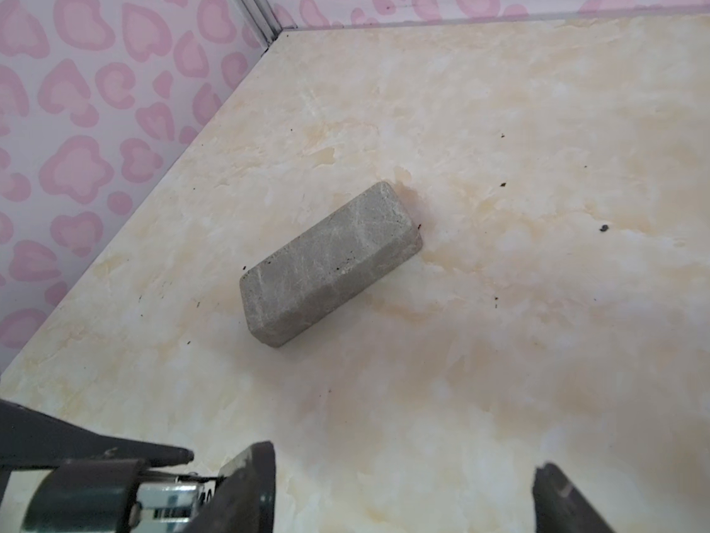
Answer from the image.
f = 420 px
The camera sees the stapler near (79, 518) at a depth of 4.7 inches.
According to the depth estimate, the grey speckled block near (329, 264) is 14.0 inches from the camera.
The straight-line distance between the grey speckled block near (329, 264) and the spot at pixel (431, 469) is 6.4 inches.
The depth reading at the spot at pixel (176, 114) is 27.8 inches.
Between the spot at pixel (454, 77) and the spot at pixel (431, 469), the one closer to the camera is the spot at pixel (431, 469).
